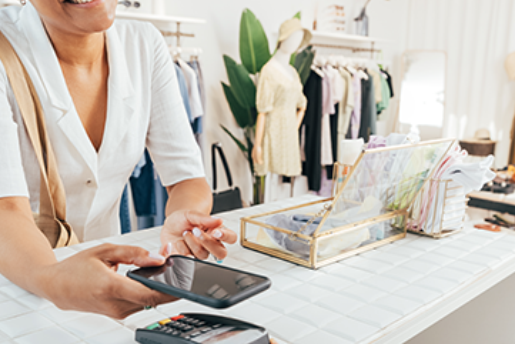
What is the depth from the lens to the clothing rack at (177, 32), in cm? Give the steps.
Opposite edges: (160, 30), (194, 35)
True size parallel to the image plane ≈ 25.4 cm
Size in the image = sqrt((194 - 160)^2 + (35 - 30)^2) = 34 px
Focal length ≈ 510 px
Distance = focal length * true size / size in the image = 510 * 25.4 / 34 = 381.0 cm
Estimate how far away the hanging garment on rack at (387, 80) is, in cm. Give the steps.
Opposite edges: (379, 64), (392, 97)
True size parallel to the image plane ≈ 37.8 cm
Size in the image = sqrt((392 - 379)^2 + (97 - 64)^2) = 35 px
Distance = focal length * true size / size in the image = 510 * 37.8 / 35 = 550.8 cm
